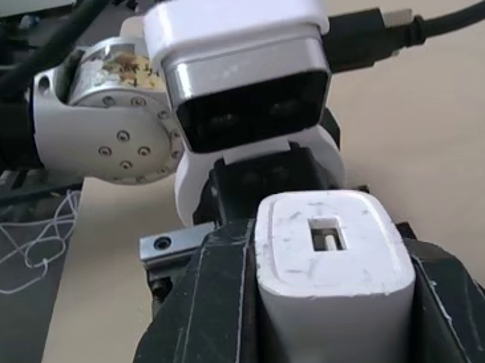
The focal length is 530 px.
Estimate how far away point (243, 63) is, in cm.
12.9
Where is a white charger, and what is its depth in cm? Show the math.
Pixel: (335, 273)
Opposite edges: (263, 345), (407, 343)
Size in pixels = √((407 - 263)² + (345 - 343)²) = 144 px
Physical size ≈ 2.0 cm
Depth = focal length × physical size / size in pixels = 530 × 2.0 / 144 = 7.4 cm
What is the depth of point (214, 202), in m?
0.18
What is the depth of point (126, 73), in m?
0.23
